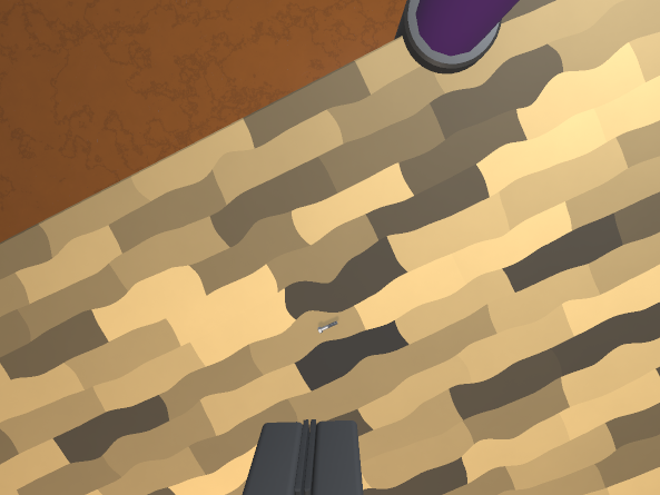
Input: How far across, left or right, is the spot at pixel (239, 344) from the jaws?
Output: left by 96 mm
Input: Compared with the jaws, is the spot at pixel (194, 165) on the left or the right?
Output: left
Input: The bolt near (326, 327): still ahead of the fingertips after they advance 230 mm in the direction they face? Return a boolean.
Output: true
Input: Robot, how far up or down in your own frame do you need to shift to line up with the spot at pixel (194, 165)?
Output: up by 102 mm
Input: From the tips of the fingers, how far forward along the approach axis is the spot at pixel (239, 344)?
Output: approx. 297 mm
Input: How do I reposition the tool tip sideways and up or down so it's aimed at the spot at pixel (407, 79)?
Output: right by 80 mm / up by 184 mm
